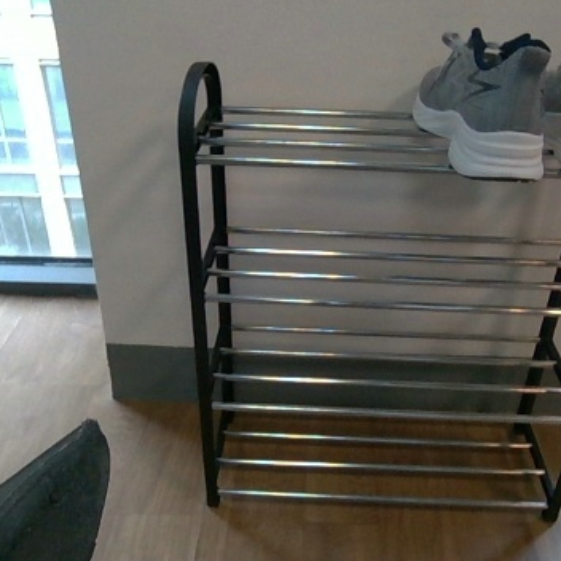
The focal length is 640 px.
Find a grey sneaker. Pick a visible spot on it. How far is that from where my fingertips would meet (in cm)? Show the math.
Where the fingertips would meet: at (359, 443), depth ≈ 10.2 cm
Grey sneaker: at (480, 101), depth ≈ 56.1 cm
Ahead = object depth − fingertip depth = 56.1 − 10.2 = 45.9 cm
Right of the fingertips ≈ 14.7 cm
Down from the fingertips ≈ -20.6 cm
Distance = √(ahead² + right² + down²) = √(45.9² + 14.7² + (-20.6)²) = 52.4 cm
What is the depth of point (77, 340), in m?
1.20
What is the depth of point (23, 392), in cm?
106.1
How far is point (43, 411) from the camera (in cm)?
102.2
